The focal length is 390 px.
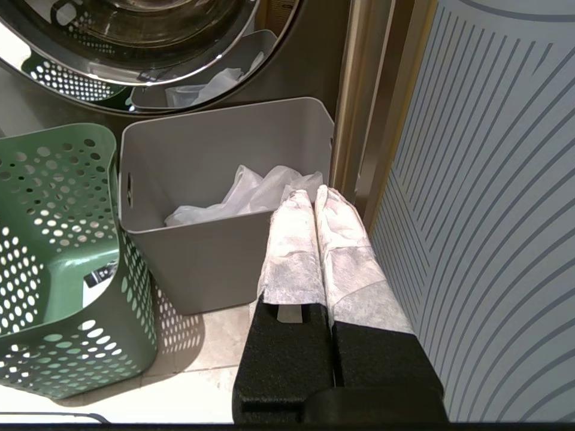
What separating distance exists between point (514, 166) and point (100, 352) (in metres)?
0.566

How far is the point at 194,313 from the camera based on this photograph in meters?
0.767

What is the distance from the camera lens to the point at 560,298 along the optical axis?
19.5 cm

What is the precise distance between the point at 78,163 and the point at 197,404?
0.489 meters

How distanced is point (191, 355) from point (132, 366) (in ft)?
0.366

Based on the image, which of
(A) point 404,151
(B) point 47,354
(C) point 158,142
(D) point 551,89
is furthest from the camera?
(C) point 158,142

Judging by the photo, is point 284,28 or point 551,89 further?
point 284,28

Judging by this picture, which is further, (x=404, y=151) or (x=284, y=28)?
(x=284, y=28)

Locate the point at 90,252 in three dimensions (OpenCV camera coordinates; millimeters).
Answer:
(-437, 81, 844)

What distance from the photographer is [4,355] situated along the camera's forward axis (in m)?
0.458

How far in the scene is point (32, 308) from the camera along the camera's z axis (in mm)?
726

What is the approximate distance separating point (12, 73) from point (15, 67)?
13 millimetres

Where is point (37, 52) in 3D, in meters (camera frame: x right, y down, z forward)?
(-0.387, -0.252, 0.583)

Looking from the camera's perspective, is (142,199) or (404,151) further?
(142,199)

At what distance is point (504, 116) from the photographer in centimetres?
22.4

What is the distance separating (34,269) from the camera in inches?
30.02

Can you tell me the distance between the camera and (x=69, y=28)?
59.6 cm

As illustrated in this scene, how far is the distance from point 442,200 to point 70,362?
53.9 cm

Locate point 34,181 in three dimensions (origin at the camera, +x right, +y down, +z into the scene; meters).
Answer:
(-0.473, -0.063, 0.706)

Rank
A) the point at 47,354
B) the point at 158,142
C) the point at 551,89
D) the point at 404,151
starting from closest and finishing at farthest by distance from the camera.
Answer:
the point at 551,89
the point at 404,151
the point at 47,354
the point at 158,142

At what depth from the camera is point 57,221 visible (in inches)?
30.59

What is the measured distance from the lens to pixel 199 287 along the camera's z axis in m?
0.674

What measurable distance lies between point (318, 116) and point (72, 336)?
0.533m
